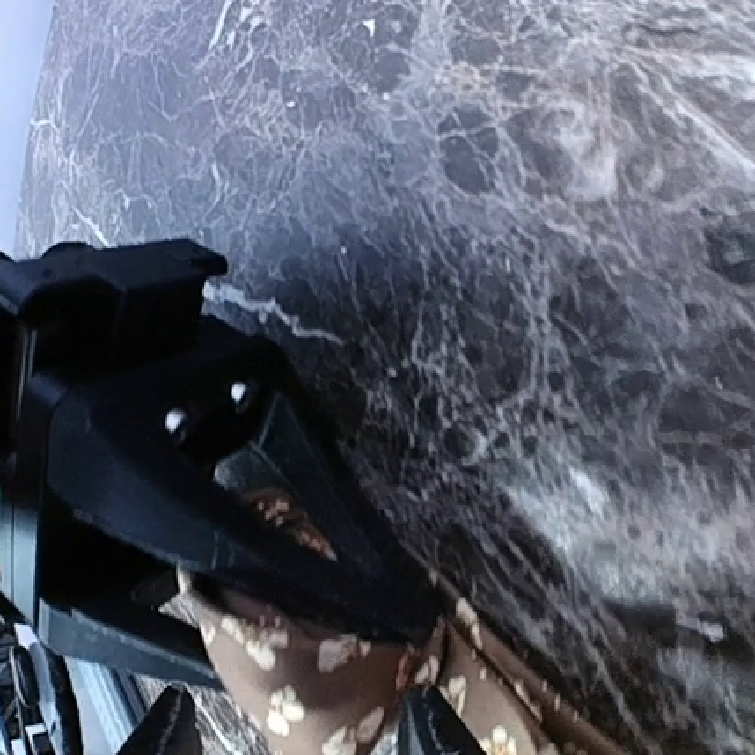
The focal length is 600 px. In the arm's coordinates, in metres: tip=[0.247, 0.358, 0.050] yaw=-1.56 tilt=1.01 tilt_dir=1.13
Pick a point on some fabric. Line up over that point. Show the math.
Fabric: at (319, 689)
Going straight down, the gripper lands at: (456, 648)
Gap right in the image ≈ -0.007 m
Gap up in the image ≈ -0.002 m
Image right, in the arm's axes = (cos(yaw), sin(yaw)) = (cos(-1.56), sin(-1.56)) = (0.011, -1.000)
Image up, in the arm's axes = (-sin(yaw), cos(yaw)) = (1.000, 0.011)
Move = gap right · image right + gap up · image up = -0.007 · (0.011, -1.000) + (-0.002) · (1.000, 0.011) = (-0.002, 0.007) m
New position = tip + move = (0.247, 0.358) + (-0.002, 0.007) = (0.245, 0.365) m
Length of the move = √((-0.002)² + 0.007²) = 0.007 m
Already lined up (within 0.02 m)? 0.007 < 0.02, so yes
